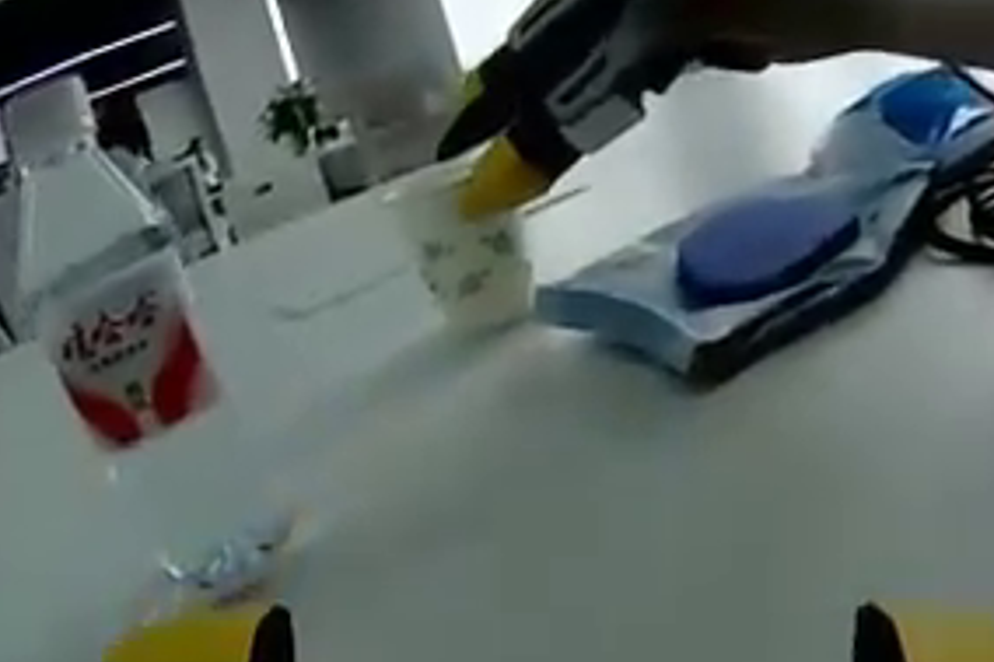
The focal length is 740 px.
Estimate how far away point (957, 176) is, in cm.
40.9
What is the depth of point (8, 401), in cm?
56.4
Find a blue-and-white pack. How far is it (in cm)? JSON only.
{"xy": [740, 274], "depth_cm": 32.5}
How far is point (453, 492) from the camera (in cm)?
24.9
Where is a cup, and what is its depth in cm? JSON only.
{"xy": [477, 271], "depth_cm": 37.2}
